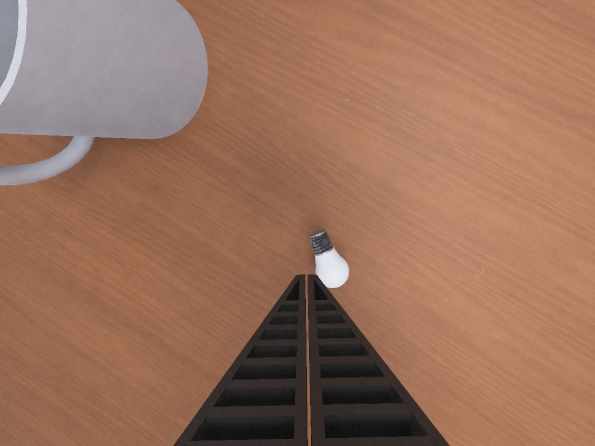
Operator: Verify: the bulb @ [328, 261] has smaller depth from the camera than the mug @ [86, 64]. Return a boolean.
Robot: False
Operator: The surface at [488, 106] or the surface at [257, 122], farther from camera?
Robot: The surface at [257, 122]
Operator: Which object, the surface at [410, 353] or the surface at [186, 38], has more distance to the camera?
Robot: The surface at [410, 353]
Operator: Report the point-to-point distance between the bulb @ [328, 261] and the mug @ [86, 64].
Robot: About 139 millimetres
